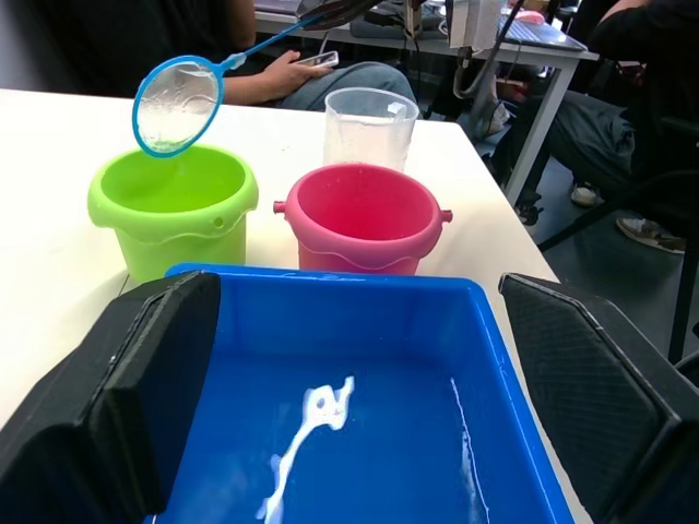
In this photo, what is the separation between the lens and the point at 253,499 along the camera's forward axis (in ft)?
0.713

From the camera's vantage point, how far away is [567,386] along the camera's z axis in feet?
0.235

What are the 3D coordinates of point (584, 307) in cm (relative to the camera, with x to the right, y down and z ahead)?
(4.0, 0.7, 7.1)

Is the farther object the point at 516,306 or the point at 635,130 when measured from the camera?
the point at 635,130

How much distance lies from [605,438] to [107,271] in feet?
1.201

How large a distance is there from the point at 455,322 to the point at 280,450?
12.6 cm

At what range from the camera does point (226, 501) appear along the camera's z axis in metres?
0.215

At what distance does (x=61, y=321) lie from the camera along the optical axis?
311 millimetres

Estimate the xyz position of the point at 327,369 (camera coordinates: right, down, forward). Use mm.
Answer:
(-13, 69, 280)

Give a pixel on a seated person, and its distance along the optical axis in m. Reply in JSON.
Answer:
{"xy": [328, 75], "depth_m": 0.920}

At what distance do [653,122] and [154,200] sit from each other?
1159 millimetres

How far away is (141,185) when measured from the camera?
1.061 ft

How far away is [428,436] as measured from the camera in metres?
0.251

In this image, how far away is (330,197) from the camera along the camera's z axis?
342 mm

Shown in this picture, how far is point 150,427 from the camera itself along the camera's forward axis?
60 millimetres

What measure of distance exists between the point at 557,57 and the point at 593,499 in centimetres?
119.4

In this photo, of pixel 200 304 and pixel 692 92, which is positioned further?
pixel 692 92

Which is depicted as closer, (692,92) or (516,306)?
(516,306)
